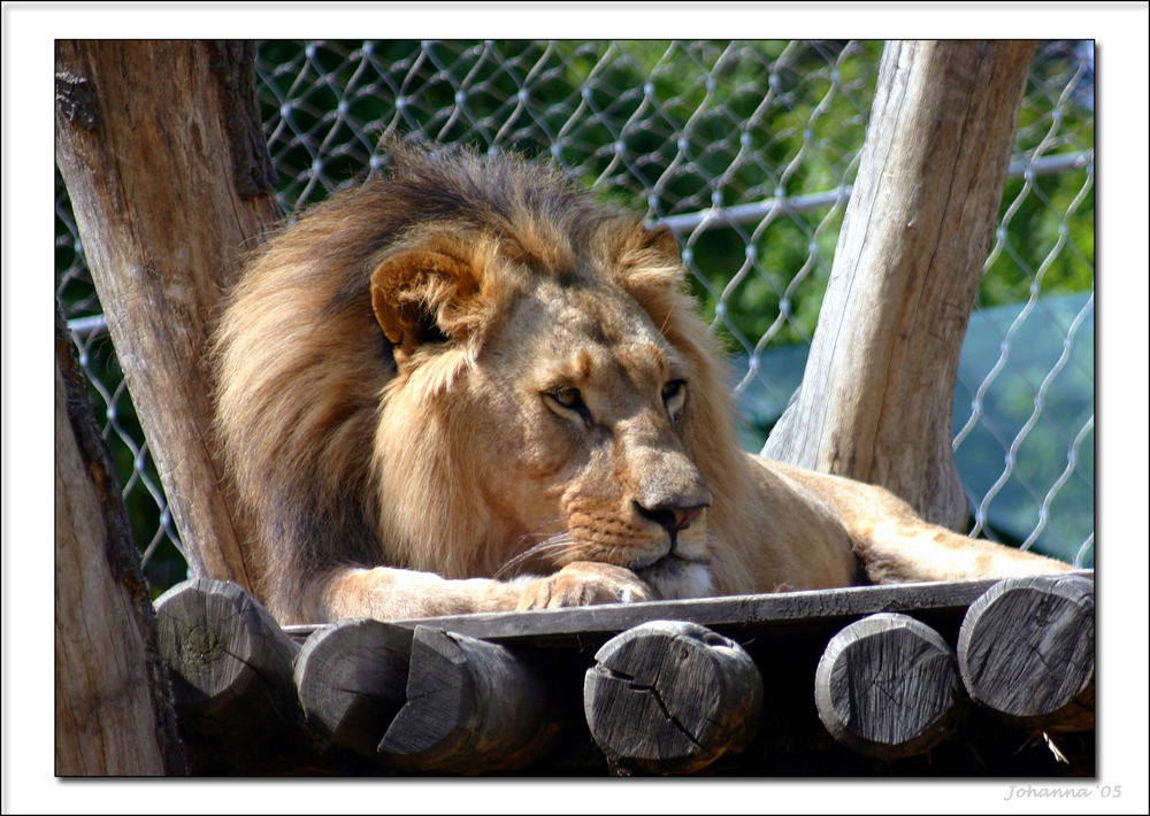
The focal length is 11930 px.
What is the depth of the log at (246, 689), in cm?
1000.3
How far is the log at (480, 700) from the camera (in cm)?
993.8
